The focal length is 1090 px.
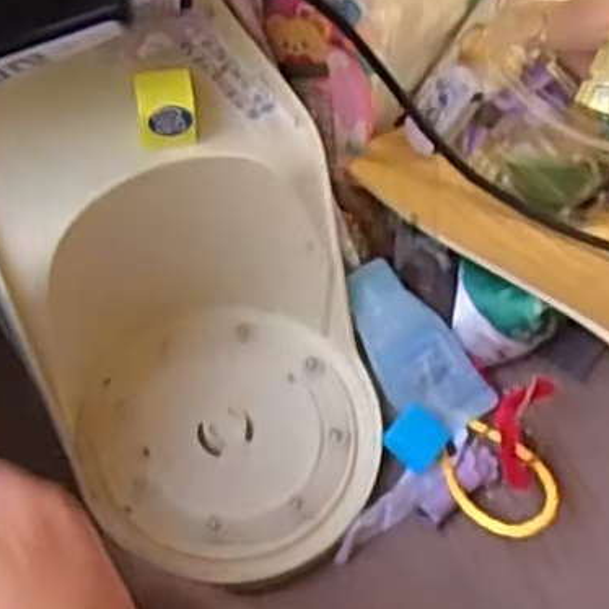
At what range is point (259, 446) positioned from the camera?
0.449 meters

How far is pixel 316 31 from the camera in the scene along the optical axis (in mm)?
447

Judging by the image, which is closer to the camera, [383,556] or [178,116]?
[178,116]

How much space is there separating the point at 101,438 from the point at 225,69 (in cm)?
15.6

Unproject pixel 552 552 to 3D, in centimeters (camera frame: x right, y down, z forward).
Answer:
(9.4, 9.4, 44.1)

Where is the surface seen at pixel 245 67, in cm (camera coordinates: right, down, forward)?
(-2.3, -9.1, 41.3)

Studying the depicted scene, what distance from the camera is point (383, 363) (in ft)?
1.497

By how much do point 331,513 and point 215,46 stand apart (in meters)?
0.186

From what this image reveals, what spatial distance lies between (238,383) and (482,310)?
0.106 meters

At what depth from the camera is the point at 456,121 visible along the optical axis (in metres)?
0.475

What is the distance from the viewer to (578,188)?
483mm

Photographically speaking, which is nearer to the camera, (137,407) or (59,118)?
(59,118)

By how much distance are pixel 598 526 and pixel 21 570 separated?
278mm

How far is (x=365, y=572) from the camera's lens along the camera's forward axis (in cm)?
43.1

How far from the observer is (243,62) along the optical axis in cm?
41.5

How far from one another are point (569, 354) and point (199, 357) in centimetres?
15.6

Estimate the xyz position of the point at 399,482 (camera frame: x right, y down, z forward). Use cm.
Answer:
(3.6, 6.9, 44.0)

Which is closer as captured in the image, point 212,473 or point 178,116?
point 178,116

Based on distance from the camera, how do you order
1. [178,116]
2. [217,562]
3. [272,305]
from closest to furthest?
[178,116]
[217,562]
[272,305]

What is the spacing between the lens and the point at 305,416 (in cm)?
45.6

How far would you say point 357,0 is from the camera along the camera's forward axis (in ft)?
1.505

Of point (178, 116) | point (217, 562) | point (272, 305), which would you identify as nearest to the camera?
point (178, 116)

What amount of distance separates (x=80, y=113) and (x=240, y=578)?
7.31 inches
